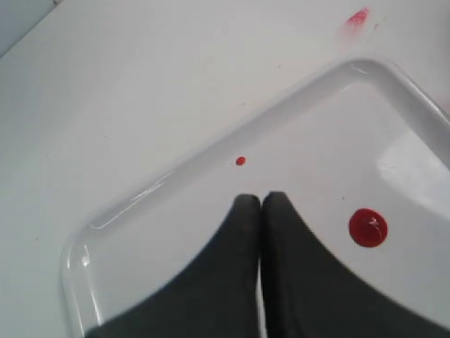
Width-wise, the blob comes in at 0.02 m.
Ranking the tray and the blob by depth, the farther comes out as the tray.
Between the blob near (368, 228) and the tray near (359, 67), the distance is 0.11 m.
